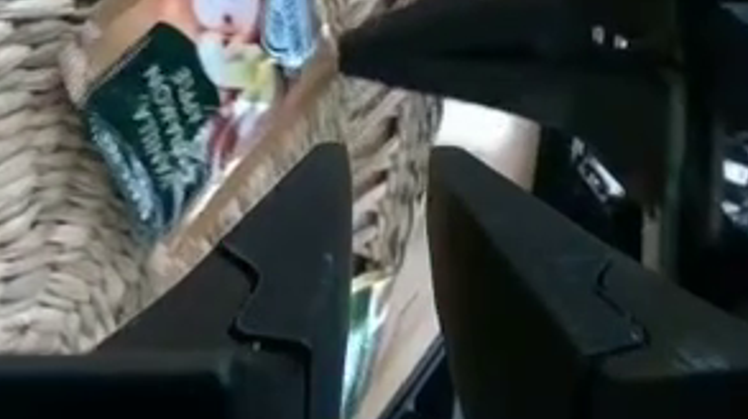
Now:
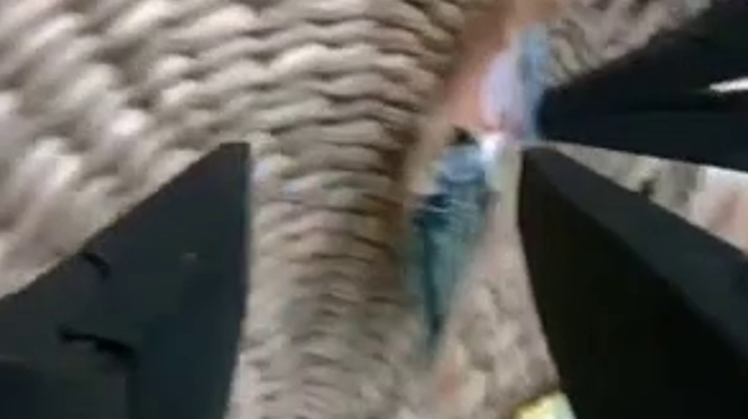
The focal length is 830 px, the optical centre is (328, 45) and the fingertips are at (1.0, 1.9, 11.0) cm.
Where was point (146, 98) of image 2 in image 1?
out of view
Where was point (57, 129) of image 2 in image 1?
out of view
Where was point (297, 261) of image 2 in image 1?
[36, 150]
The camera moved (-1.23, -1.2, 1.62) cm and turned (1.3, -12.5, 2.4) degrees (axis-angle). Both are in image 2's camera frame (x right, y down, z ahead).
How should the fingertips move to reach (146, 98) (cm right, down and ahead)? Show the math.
Match in image 1: out of view, so can't triangulate
Depth by eye ≈ 10.7 cm
Right of the camera = (x − centre x) × depth / focal length = (146 − 328) × 10.7 / 830 = -2.3 cm
Down from the camera = (y − centre y) × depth / focal length = (98 − 45) × 10.7 / 830 = 0.7 cm
Offset = (right, down, depth) − fingertips = (-2.3, 0.7, 10.7) − (1.0, 1.9, 11.0) = (-3.3, -1.2, -0.3) cm
Is that point where the fingertips would close? maybe
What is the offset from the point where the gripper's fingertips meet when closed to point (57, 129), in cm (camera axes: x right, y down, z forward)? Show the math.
Match in image 1: out of view, so can't triangulate
Depth by eye ≈ 9.9 cm
Right of the camera = (x − centre x) × depth / focal length = (57 − 328) × 9.9 / 830 = -3.2 cm
Down from the camera = (y − centre y) × depth / focal length = (129 − 45) × 9.9 / 830 = 1.0 cm
Offset = (right, down, depth) − fingertips = (-3.2, 1.0, 9.9) − (1.0, 1.9, 11.0) = (-4.2, -0.9, -1.1) cm
Is that point where the fingertips would close? maybe
